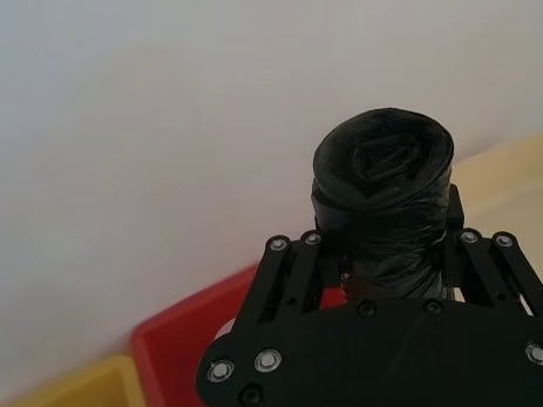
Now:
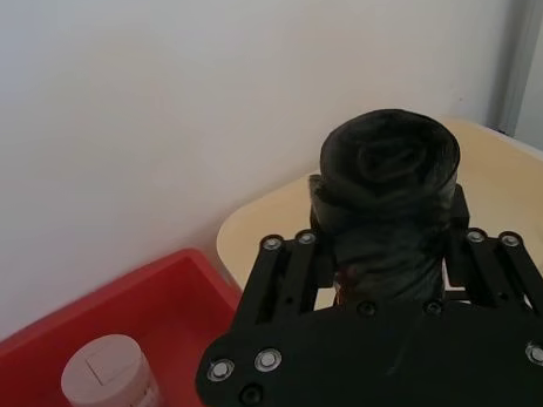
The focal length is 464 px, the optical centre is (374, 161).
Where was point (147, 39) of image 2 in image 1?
[293, 56]
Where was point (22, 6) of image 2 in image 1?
[205, 30]
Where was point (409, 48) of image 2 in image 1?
[517, 63]
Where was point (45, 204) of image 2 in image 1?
[204, 199]
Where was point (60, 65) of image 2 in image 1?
[226, 79]
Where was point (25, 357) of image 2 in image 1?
[181, 331]
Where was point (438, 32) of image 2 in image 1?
out of view
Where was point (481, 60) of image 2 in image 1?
out of view
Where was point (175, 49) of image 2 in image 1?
[314, 65]
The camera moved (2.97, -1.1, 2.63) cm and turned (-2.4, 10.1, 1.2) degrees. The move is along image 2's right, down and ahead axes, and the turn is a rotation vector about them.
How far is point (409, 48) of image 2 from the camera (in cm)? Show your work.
In image 1: (517, 63)
Lens distortion: small
With the camera's turn undone = (517, 63) rotated by (2.4, -10.1, -1.2) degrees = (430, 44)
Parallax in x = 430 - 409 = 21 px
Pixels from centre = 430 - 374 = 56 px
Depth = (focal length · move right - pixels from centre · move ahead) / parallax = (464 · 2.97 - 56 · 2.63) / 21 = (1378.08 - 147.28) / 21 = 1230.8 / 21 = 58.6 cm
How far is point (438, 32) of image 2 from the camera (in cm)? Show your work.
In image 1: out of view, so can't triangulate
Estimated depth ≈ 61.9 cm
